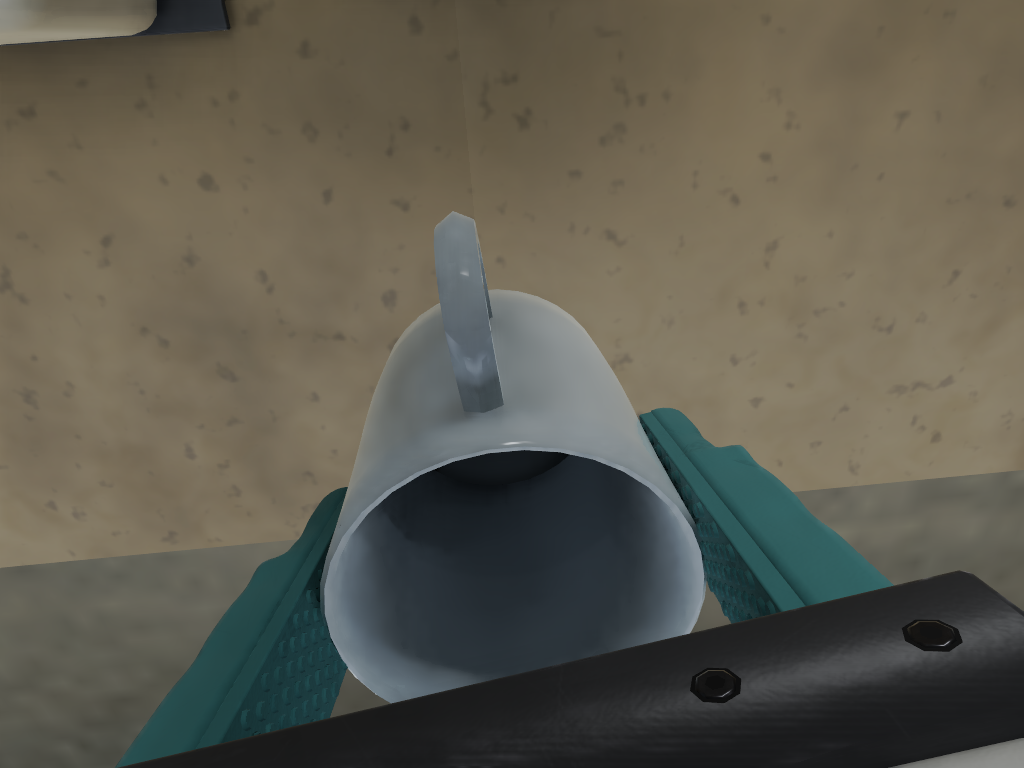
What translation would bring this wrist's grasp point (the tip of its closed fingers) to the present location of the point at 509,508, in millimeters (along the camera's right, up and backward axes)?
(0, -13, -38)

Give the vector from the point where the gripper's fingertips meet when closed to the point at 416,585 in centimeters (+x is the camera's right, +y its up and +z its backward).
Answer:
(-2.5, -2.6, 0.5)

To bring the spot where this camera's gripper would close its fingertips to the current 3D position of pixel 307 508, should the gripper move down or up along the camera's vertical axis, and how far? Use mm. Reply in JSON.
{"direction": "down", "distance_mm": 42}

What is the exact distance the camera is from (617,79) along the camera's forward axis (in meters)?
0.281

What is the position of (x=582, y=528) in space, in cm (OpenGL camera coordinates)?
(2.1, -4.4, -19.9)

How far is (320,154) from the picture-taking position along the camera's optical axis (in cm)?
28.6

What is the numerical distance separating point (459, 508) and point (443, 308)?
0.115 metres

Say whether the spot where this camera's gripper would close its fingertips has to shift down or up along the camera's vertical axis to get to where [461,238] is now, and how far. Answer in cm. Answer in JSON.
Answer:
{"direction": "up", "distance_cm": 5.6}

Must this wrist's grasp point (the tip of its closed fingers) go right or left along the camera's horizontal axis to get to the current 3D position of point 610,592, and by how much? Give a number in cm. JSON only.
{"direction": "right", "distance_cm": 2.7}

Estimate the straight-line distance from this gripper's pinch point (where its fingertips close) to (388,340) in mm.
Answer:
166

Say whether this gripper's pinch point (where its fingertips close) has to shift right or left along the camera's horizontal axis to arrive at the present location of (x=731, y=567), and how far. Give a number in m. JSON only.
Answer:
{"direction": "right", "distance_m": 0.037}

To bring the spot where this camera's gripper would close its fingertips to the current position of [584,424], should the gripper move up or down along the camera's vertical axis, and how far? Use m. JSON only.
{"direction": "up", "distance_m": 0.021}

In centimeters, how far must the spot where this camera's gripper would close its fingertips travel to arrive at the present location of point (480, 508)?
4.0

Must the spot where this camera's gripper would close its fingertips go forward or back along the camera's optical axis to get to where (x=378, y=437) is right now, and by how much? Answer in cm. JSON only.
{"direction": "back", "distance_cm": 4.0}

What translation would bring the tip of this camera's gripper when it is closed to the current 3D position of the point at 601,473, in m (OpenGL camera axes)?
(0.029, 0.001, -0.023)

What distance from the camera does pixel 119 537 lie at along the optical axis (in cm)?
37.3

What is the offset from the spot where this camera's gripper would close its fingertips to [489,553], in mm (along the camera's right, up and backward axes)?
(-6, -23, -19)

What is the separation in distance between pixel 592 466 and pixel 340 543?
0.106 metres

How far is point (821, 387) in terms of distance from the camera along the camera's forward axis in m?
0.359

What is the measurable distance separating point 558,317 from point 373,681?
10.5 cm
